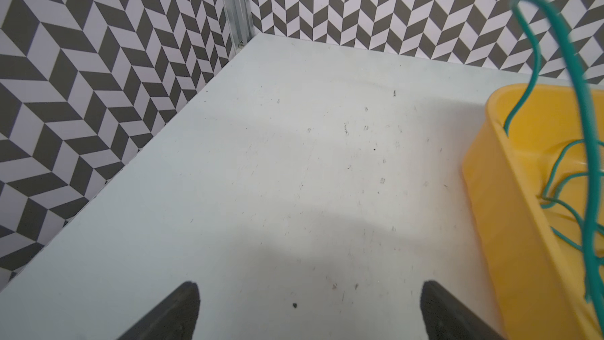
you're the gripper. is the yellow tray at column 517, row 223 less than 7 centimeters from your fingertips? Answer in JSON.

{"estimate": false}

